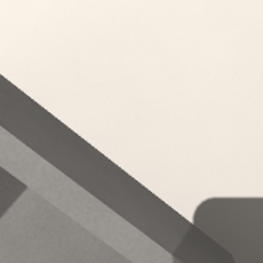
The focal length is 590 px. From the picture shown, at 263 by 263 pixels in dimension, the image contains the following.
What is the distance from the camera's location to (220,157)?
0.145 metres

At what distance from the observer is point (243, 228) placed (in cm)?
15.1

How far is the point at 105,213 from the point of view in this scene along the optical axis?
11.4cm

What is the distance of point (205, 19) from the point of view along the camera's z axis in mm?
134

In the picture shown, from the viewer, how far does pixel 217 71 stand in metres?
0.138

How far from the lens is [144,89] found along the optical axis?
0.137 metres
